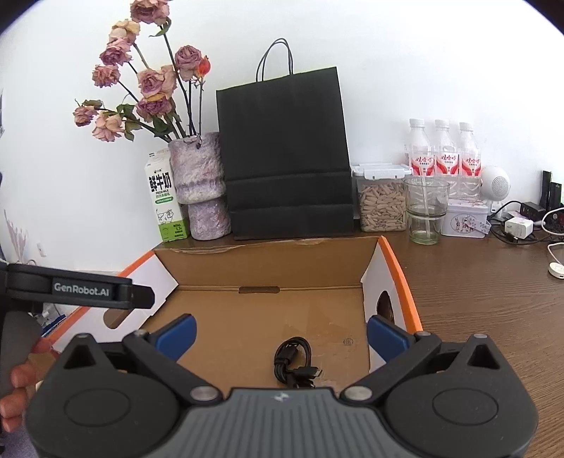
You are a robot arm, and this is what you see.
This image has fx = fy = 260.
[request] Depth reading at point 129,273?
(A) 15.6 cm (B) 31.4 cm
[reply] B
[request] Is the camera closer to point 271,443 than to point 109,178?
(A) No (B) Yes
[reply] B
[request] Estimate the true distance between point 335,278 and point 129,273.
(A) 60.8 cm (B) 12.7 cm (C) 132.9 cm (D) 27.8 cm
[reply] D
